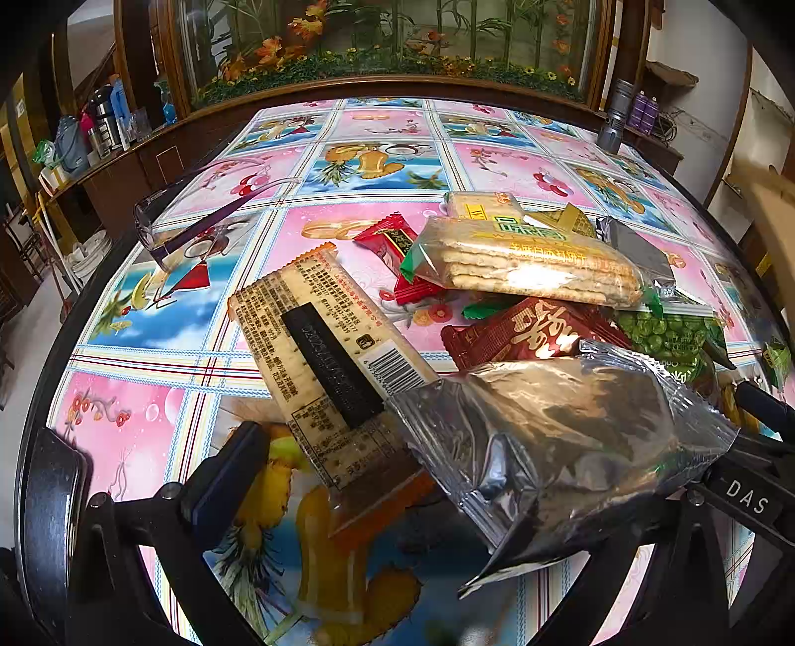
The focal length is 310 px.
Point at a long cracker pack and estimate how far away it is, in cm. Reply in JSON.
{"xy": [328, 357], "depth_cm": 11.2}
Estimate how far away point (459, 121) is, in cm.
37.1
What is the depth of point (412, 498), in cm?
9.0
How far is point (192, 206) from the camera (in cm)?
23.0
